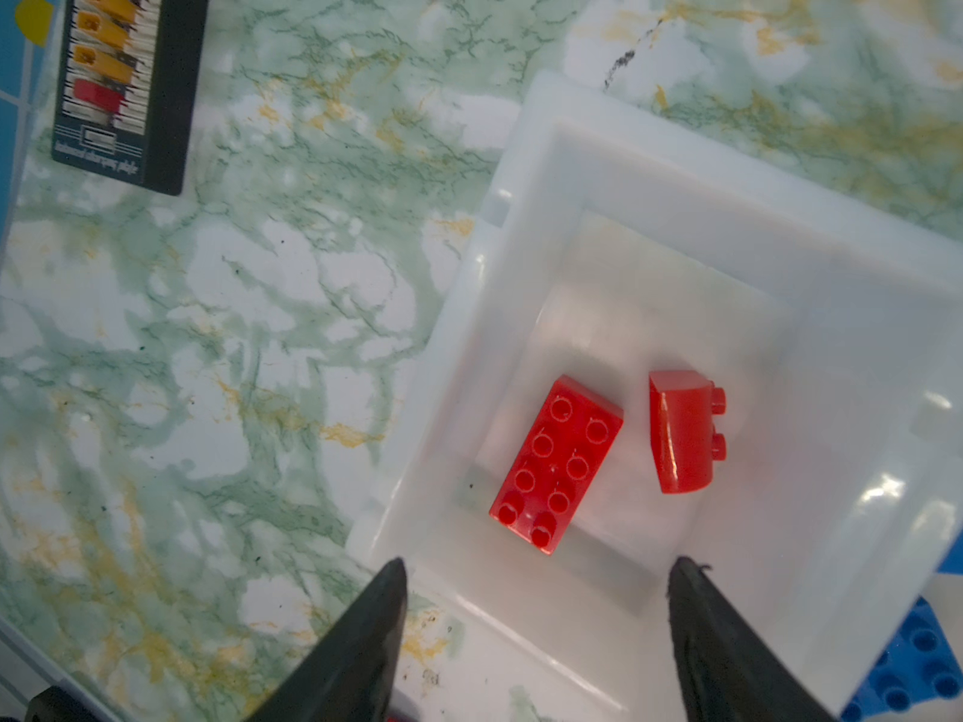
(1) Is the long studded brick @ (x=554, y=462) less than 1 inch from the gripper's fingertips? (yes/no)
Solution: No
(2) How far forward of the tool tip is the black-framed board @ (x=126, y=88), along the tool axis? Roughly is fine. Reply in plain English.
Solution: It's 7 inches.
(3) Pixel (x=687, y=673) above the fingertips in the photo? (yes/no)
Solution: No.
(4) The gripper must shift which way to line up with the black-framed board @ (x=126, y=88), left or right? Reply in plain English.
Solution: I'm going with left.
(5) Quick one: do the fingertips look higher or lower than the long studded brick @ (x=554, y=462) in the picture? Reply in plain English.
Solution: The fingertips are lower in the picture.
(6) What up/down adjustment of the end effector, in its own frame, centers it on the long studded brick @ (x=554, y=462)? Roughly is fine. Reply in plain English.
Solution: Move the gripper 1 inch down.
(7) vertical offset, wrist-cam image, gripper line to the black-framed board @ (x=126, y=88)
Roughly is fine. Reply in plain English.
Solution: Go 4 inches up.
